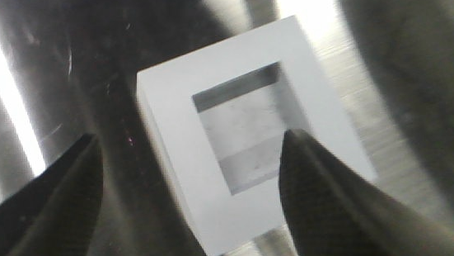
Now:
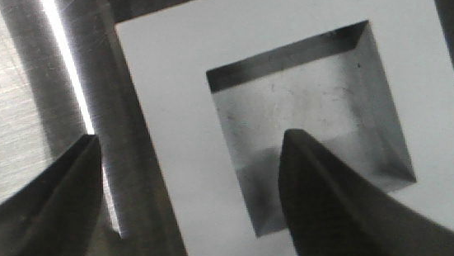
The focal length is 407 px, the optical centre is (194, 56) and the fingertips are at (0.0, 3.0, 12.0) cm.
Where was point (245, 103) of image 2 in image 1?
[217, 119]
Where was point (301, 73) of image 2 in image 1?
[248, 98]
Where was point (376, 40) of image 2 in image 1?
[287, 72]
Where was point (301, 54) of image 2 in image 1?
[246, 86]
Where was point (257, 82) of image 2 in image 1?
[222, 105]
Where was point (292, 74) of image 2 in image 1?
[243, 99]
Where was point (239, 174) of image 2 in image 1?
[219, 163]
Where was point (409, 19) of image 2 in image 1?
[302, 60]
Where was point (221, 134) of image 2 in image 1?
[206, 137]
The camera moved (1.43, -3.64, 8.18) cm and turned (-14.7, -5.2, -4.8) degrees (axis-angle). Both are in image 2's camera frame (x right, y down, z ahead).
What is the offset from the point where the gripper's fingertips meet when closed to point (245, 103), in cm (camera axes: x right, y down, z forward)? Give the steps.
Match in image 1: (217, 119)
Lens distortion: small
With the camera's turn undone = (217, 119) rotated by (14.7, 5.2, 4.8) degrees = (253, 17)
Shift in y = 17 - 103 = -86 px
Pixels from centre = 17 - 56 = -39 px
Depth = (focal length × move down - pixels from centre × move ahead) / shift = (407 × (-3.64) - (-39) × 8.18) / (-86) = (-1481.48 - (-319.02)) / (-86) = -1162.46 / (-86) = 13.5 cm
Right of the camera = (x - centre x) × depth / focal length = (245 - 194) × 13.5 / 407 = 1.7 cm
Down from the camera = (y - centre y) × depth / focal length = (103 - 56) × 13.5 / 407 = 1.6 cm
Offset = (right, down, depth) - fingertips = (1.7, 1.6, 13.5) - (0.0, 3.0, 12.0) = (1.7, -1.4, 1.5) cm
Between the fingers? no
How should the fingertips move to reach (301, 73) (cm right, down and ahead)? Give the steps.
Match in image 1: (248, 98)
Lens distortion: small
With the camera's turn undone = (248, 98) rotated by (14.7, 5.2, 4.8) degrees = (287, -1)
Shift in y = -1 - 73 = -74 px
Pixels from centre = -1 - 56 = -57 px
Depth = (focal length × move down - pixels from centre × move ahead) / shift = (407 × (-3.64) - (-57) × 8.18) / (-74) = (-1481.48 - (-466.26)) / (-74) = -1015.22 / (-74) = 13.7 cm
Right of the camera = (x - centre x) × depth / focal length = (301 - 194) × 13.7 / 407 = 3.6 cm
Down from the camera = (y - centre y) × depth / focal length = (73 - 56) × 13.7 / 407 = 0.6 cm
Offset = (right, down, depth) - fingertips = (3.6, 0.6, 13.7) - (0.0, 3.0, 12.0) = (3.6, -2.4, 1.7) cm
Between the fingers? no
